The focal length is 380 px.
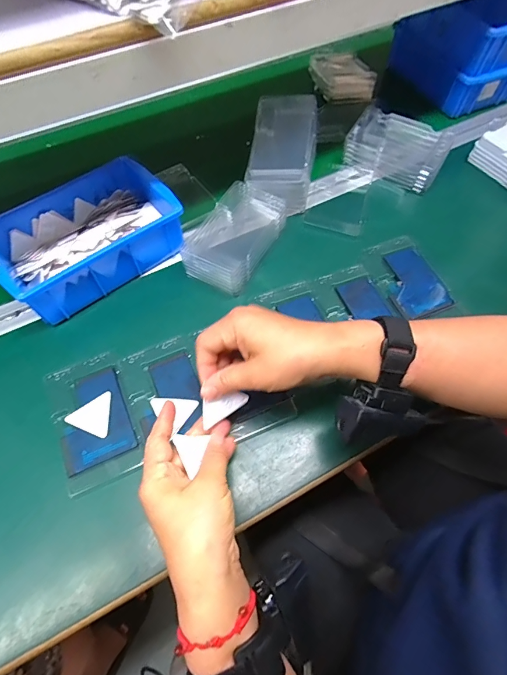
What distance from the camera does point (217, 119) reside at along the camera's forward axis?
63.1 cm

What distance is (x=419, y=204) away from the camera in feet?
1.738

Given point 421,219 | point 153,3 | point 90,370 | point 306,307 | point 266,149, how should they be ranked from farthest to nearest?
point 421,219, point 266,149, point 306,307, point 90,370, point 153,3

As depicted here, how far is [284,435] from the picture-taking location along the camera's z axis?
367 mm

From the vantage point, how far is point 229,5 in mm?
317

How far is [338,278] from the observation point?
44.6 cm

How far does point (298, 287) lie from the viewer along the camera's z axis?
438mm

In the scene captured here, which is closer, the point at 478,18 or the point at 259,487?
the point at 259,487

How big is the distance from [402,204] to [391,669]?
19.99 inches

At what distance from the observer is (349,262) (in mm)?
461

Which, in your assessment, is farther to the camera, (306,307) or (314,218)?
(314,218)

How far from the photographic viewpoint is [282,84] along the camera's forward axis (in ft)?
2.157

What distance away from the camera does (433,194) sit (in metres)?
0.541

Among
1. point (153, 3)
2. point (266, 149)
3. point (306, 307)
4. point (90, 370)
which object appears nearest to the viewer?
point (153, 3)

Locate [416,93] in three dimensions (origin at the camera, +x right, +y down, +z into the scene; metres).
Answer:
(0.280, -0.419, 0.654)

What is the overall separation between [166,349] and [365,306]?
226 millimetres

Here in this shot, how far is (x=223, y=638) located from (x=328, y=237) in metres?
0.407

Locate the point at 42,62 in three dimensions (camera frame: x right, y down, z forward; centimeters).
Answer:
(-15.9, -20.8, 28.4)

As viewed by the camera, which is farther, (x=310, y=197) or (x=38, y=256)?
(x=310, y=197)

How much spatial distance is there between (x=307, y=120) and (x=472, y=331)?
0.339 metres

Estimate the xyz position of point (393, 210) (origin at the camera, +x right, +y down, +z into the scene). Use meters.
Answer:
(0.196, -0.177, 0.531)

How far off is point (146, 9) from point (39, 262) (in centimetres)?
27.1

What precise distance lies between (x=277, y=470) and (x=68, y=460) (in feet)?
0.637
